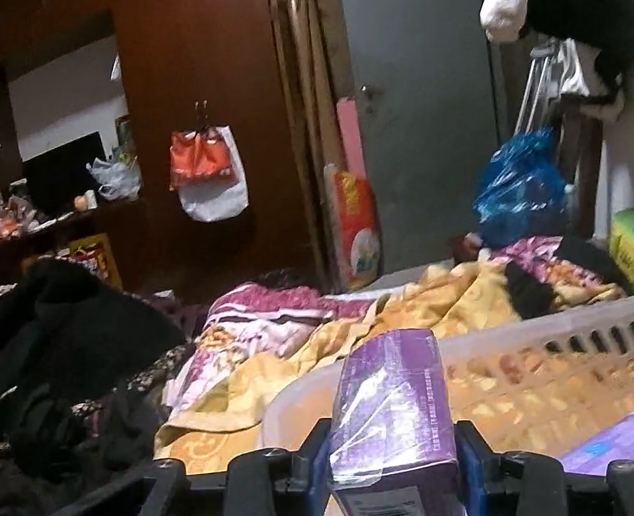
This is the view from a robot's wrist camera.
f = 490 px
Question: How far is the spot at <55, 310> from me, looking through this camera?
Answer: approximately 107 cm

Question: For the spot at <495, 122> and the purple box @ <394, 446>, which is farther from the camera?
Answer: the spot at <495, 122>

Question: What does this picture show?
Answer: A cluttered room with piles of clothes and fabric, a pale plastic basket, bags hanging up, and a purple box held up close by the gripper.

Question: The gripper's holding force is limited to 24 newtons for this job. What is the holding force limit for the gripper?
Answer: The holding force limit is 24 newtons.

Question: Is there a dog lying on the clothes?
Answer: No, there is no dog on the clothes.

